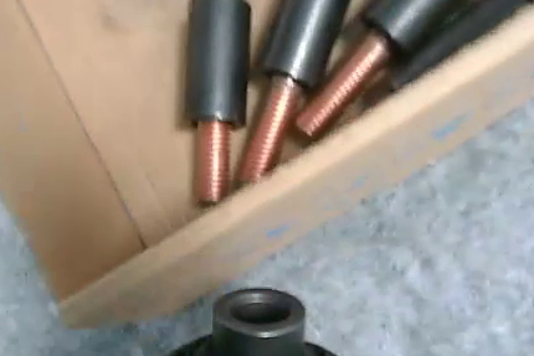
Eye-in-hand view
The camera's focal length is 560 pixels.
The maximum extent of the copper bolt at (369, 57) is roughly 31mm.
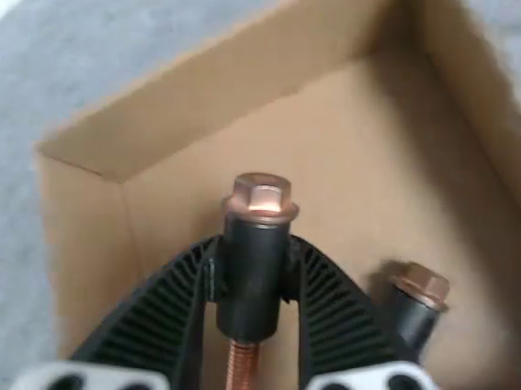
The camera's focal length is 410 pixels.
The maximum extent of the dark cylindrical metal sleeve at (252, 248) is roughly 35mm.
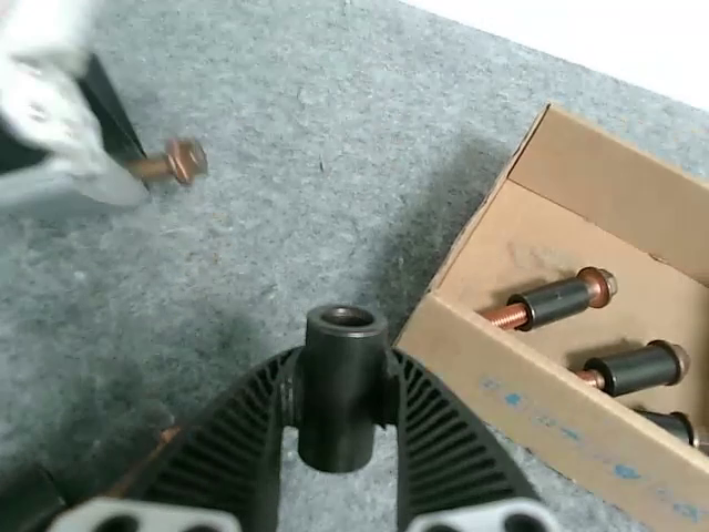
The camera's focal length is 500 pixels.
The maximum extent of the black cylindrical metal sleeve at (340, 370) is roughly 39mm.
